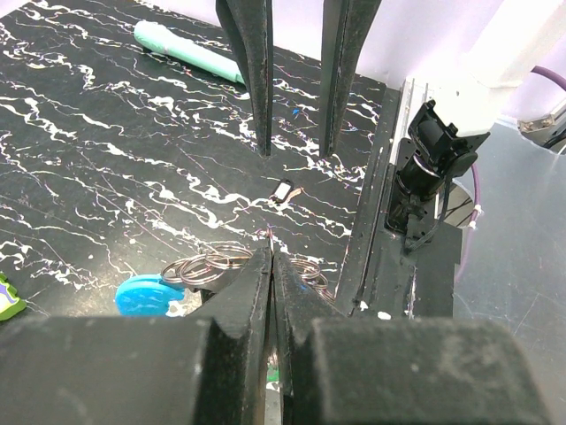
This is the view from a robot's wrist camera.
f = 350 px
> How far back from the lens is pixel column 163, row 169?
about 19.3 in
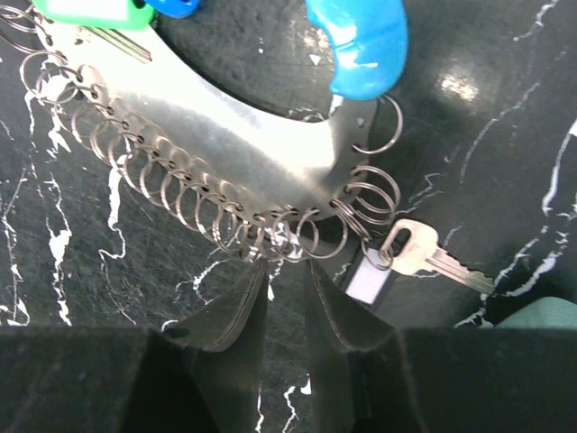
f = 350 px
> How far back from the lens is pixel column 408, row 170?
about 5.7 in
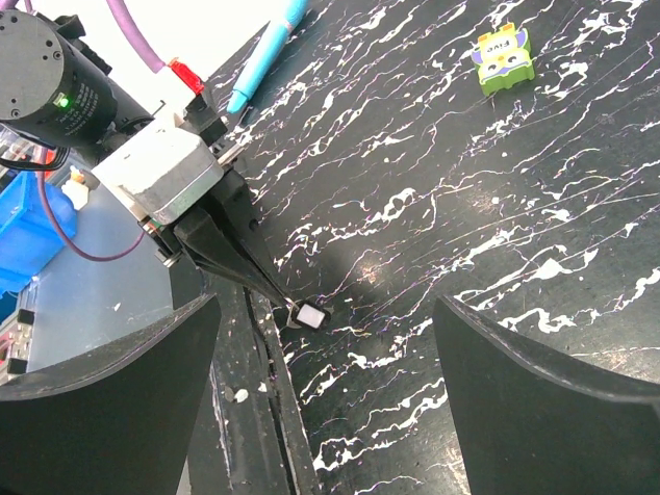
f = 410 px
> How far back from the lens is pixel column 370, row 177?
about 18.2 in
